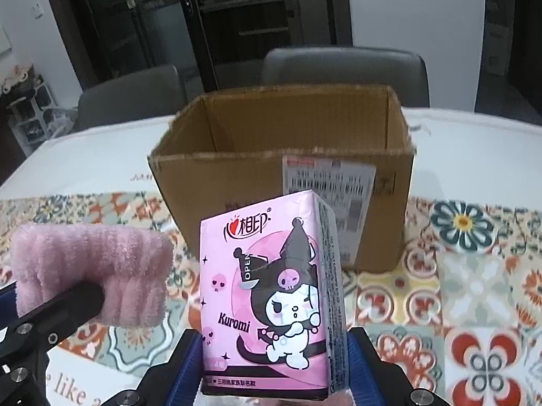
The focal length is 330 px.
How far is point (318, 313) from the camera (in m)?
0.100
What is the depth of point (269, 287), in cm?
11.0
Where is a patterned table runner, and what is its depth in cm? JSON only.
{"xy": [500, 306], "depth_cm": 27.9}
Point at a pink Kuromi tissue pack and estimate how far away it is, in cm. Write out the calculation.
Pixel: (272, 297)
Edges: (270, 200), (275, 397)
Span in the image = √((275 - 270)² + (397 - 200)²) = 197 px
Real span ≈ 6.9 cm
Depth = focal length · real span / span in the image = 330 · 6.9 / 197 = 11.6 cm
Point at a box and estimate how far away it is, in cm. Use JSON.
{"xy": [216, 162], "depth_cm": 25.9}
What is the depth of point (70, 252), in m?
0.123
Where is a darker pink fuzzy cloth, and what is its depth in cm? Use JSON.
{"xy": [129, 261], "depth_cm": 14.2}
